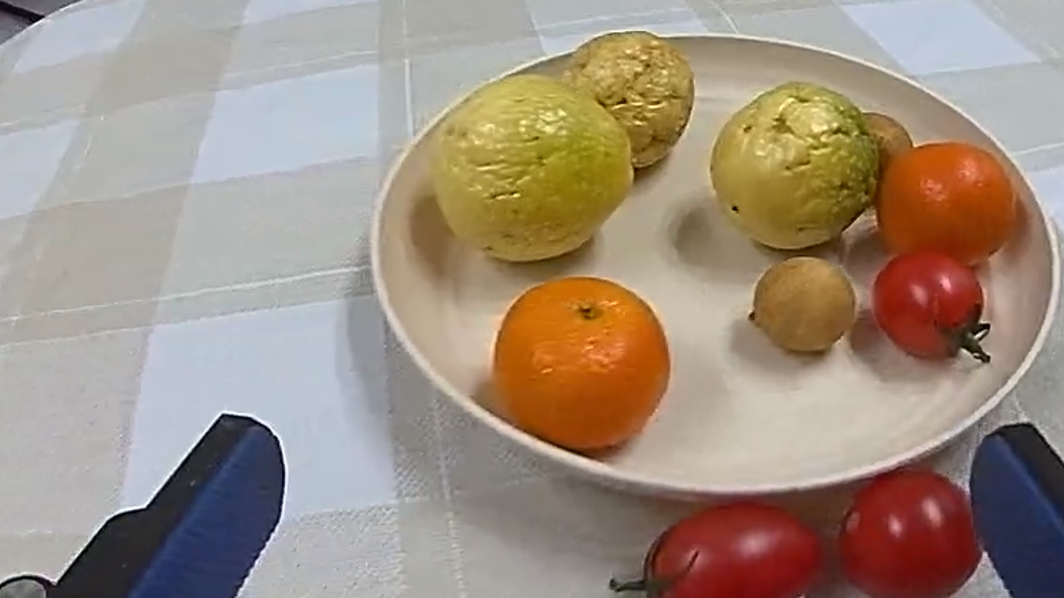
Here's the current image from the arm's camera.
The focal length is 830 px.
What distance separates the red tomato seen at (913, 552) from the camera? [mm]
191 millimetres.
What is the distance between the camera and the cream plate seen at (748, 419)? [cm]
25.9 centimetres.
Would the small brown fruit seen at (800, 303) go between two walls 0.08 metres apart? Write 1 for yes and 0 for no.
1
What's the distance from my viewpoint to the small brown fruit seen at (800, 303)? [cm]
26.9 centimetres.
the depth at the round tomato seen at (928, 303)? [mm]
261 millimetres.
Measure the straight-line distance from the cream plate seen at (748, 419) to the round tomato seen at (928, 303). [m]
0.071 metres.
